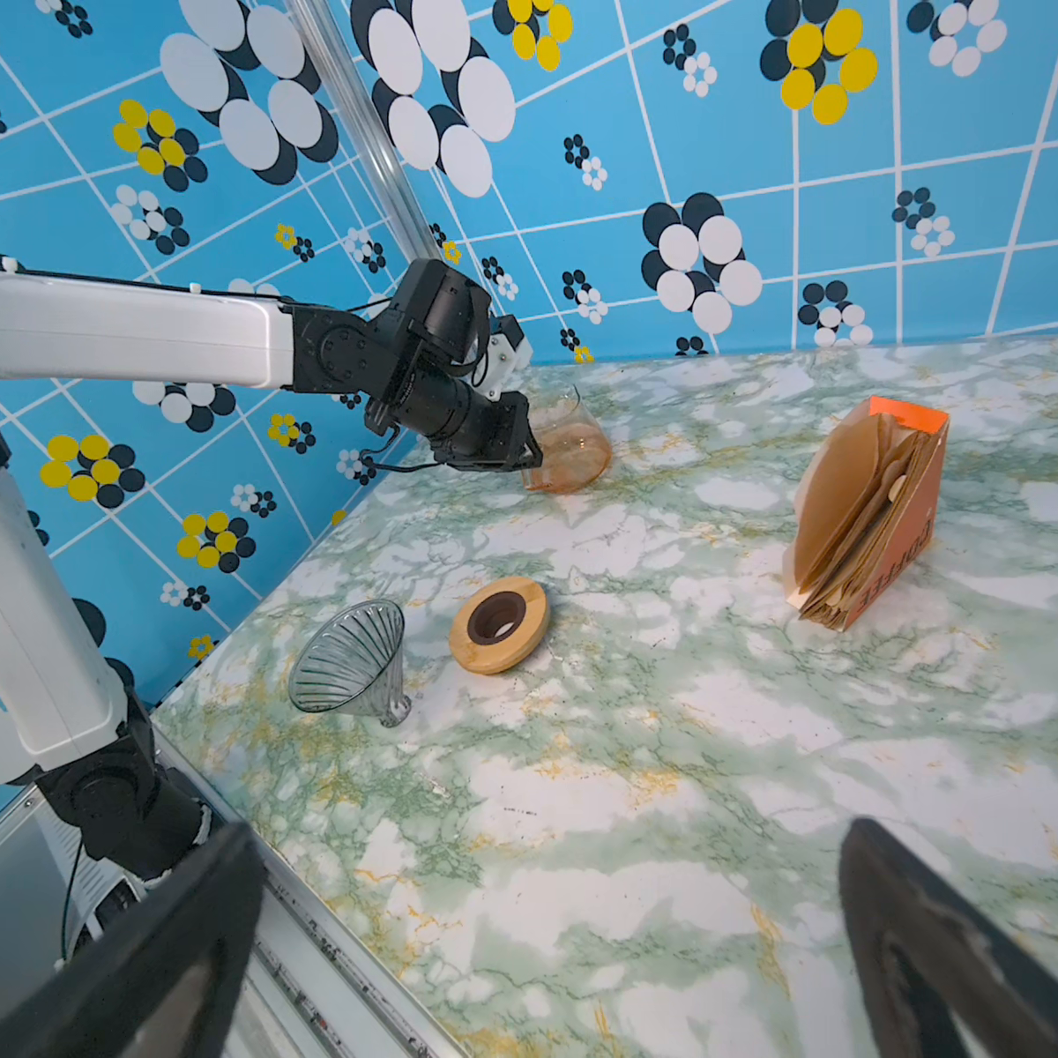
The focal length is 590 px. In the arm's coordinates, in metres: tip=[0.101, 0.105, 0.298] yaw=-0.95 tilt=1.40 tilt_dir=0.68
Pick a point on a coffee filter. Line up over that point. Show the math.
Coffee filter: at (845, 499)
Where the gripper would land: below the picture
Gap right in the picture ≈ 0.152 m
Gap up in the picture ≈ 0.292 m
Picture right, in the arm's axes = (cos(yaw), sin(yaw)) = (cos(-0.95), sin(-0.95)) = (0.582, -0.813)
Picture up, in the arm's axes = (-sin(yaw), cos(yaw)) = (0.813, 0.582)
Move = gap right · picture right + gap up · picture up = 0.152 · (0.582, -0.813) + 0.292 · (0.813, 0.582) = (0.326, 0.046) m
Target = tip + move = (0.101, 0.105) + (0.326, 0.046) = (0.427, 0.151) m
Length of the move = √(0.326² + 0.046²) = 0.329 m
Lined up already (within 0.02 m)? 0.329 ≥ 0.02, so no
